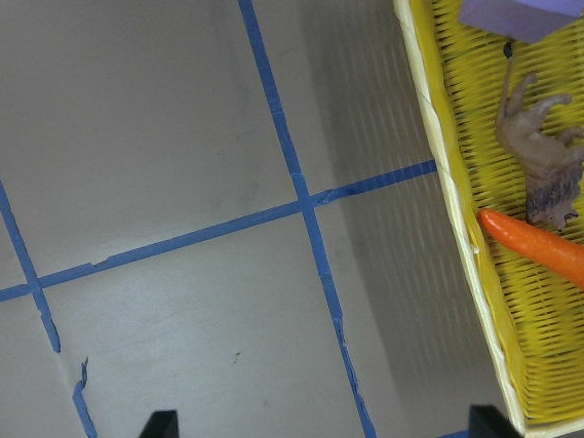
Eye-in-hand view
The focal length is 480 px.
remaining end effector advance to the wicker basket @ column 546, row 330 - 23cm.
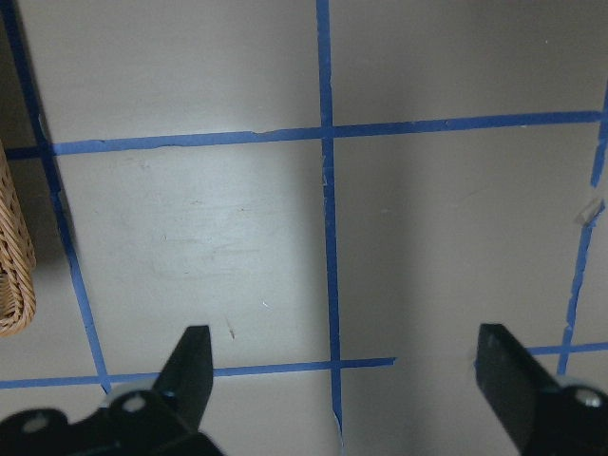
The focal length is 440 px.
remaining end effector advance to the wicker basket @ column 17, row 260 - 17cm.
